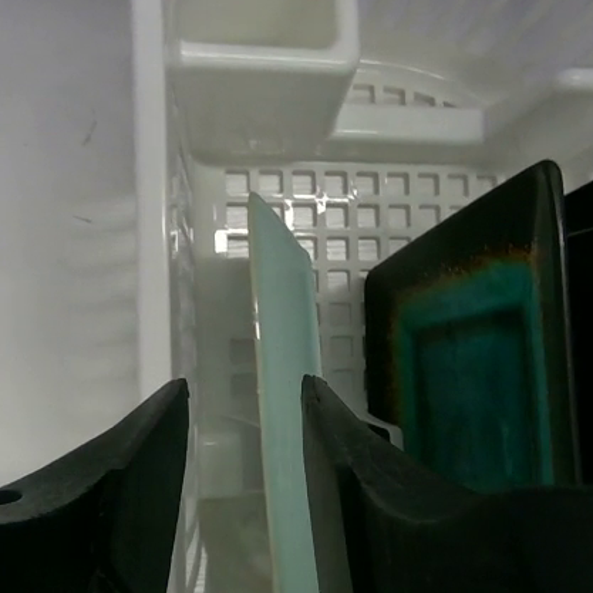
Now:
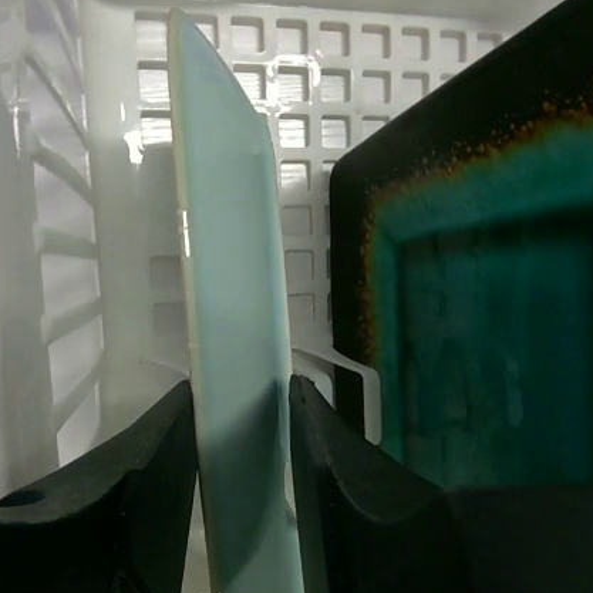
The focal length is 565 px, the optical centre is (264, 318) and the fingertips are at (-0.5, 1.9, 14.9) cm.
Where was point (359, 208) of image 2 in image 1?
[385, 305]
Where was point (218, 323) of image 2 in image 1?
[276, 379]
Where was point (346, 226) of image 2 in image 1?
[377, 319]
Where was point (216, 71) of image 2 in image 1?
[277, 224]
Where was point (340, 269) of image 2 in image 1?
[372, 350]
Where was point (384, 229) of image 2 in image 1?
[403, 321]
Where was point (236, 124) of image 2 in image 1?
[288, 254]
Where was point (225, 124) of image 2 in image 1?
[281, 255]
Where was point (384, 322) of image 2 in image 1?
[405, 391]
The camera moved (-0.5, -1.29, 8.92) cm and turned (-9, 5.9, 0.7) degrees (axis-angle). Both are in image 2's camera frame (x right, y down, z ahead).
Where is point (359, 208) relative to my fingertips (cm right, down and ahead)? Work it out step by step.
Match in image 1: (385, 305)
Lens distortion: small
Without the rotation = (385, 305) rotated by (9, -5.9, -0.7) degrees = (326, 215)
Parallax in x = 326 − 359 = -33 px
Pixels from centre = 326 − 264 = 62 px
Depth = (focal length × move right − pixels from centre × move ahead) / parallax = (565 × (-0.5) − 62 × 8.92) / (-33) = (-282.5 − 553.04) / (-33) = -835.54 / (-33) = 25.3 cm
Right of the camera = (x − centre x) × depth / focal length = (359 − 264) × 25.3 / 565 = 4.3 cm
Down from the camera = (y − centre y) × depth / focal length = (208 − 318) × 25.3 / 565 = -4.9 cm
From the fingertips = (right, down, depth) − fingertips = (4.3, -4.9, 25.3) − (-0.5, 1.9, 14.9) = (4.8, -6.8, 10.4) cm
Would the fingertips close on that exact spot? no
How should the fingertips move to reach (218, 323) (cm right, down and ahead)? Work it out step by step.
Match in image 1: (276, 379)
Lens distortion: small
Without the rotation = (276, 379) rotated by (9, -5.9, -0.7) degrees = (218, 290)
Parallax in y = 290 − 323 = -33 px
Pixels from centre = 290 − 318 = -28 px
Depth = (focal length × move down − pixels from centre × move ahead) / parallax = (565 × (-1.29) − (-28) × 8.92) / (-33) = (-728.85 − (-249.76)) / (-33) = -479.09 / (-33) = 14.5 cm
Right of the camera = (x − centre x) × depth / focal length = (218 − 264) × 14.5 / 565 = -1.2 cm
Down from the camera = (y − centre y) × depth / focal length = (323 − 318) × 14.5 / 565 = 0.1 cm
From the fingertips = (right, down, depth) − fingertips = (-1.2, 0.1, 14.5) − (-0.5, 1.9, 14.9) = (-0.7, -1.8, -0.4) cm
Would the fingertips close on that exact spot? maybe
